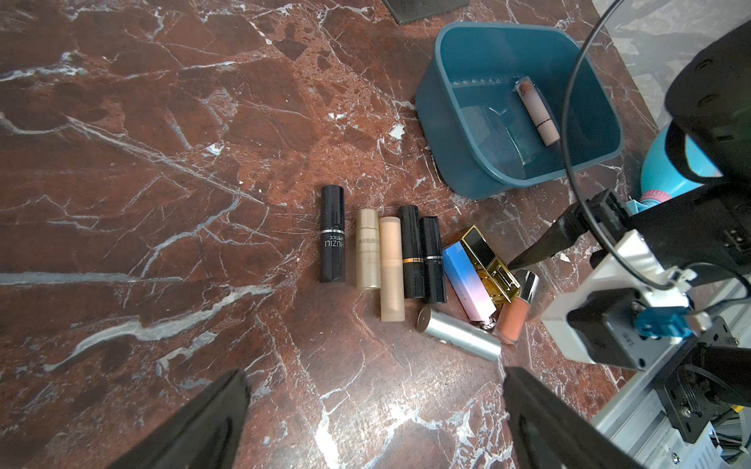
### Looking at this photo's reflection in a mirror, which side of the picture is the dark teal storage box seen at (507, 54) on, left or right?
left

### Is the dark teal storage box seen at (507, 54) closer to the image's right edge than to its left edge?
yes

